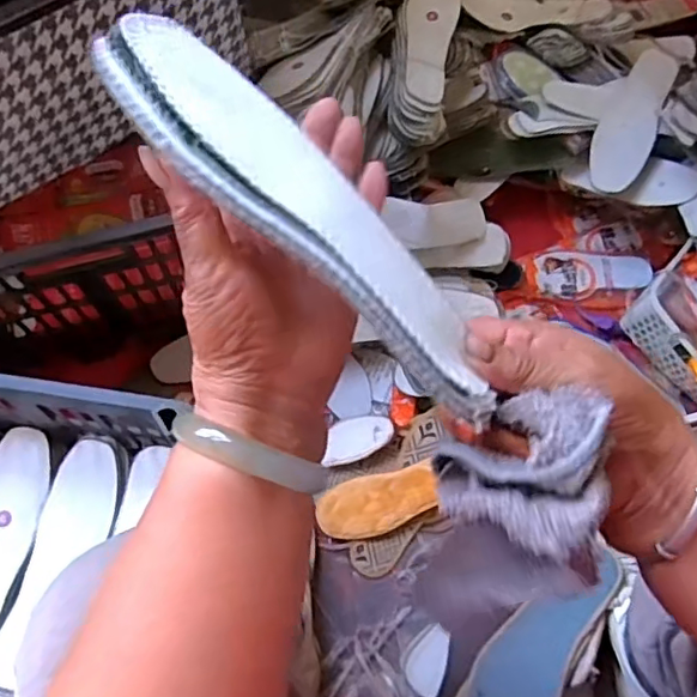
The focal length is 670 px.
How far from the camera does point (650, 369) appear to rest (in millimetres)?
895

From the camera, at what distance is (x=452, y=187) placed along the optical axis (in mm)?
961

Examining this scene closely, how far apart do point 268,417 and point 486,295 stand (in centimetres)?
62.6

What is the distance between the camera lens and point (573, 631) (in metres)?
0.71

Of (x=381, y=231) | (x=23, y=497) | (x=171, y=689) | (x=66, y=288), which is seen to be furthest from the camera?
(x=66, y=288)

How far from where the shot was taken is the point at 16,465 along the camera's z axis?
0.68m

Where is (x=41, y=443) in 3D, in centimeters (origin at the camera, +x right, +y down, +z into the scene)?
(-31.3, 9.7, 68.5)

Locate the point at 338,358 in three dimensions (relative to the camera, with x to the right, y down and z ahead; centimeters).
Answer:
(-0.5, 0.5, 31.5)

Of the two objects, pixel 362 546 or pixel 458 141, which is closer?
pixel 362 546

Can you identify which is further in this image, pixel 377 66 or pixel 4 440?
pixel 377 66

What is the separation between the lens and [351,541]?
0.80 m

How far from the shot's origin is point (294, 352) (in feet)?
0.98

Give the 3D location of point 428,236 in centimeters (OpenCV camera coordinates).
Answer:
(9.8, -13.9, 83.0)

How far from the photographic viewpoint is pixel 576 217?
1000 millimetres

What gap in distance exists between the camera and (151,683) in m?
0.26

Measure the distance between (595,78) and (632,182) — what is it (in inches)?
7.34

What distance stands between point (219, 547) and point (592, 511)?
145 mm

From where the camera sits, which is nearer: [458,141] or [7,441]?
[7,441]

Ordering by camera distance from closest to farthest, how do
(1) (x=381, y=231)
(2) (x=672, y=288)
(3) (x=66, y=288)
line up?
(1) (x=381, y=231), (3) (x=66, y=288), (2) (x=672, y=288)

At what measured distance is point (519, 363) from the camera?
0.29 meters

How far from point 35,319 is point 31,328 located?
1.3 cm

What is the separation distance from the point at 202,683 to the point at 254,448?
3.57 inches

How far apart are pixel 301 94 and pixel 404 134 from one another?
135 mm
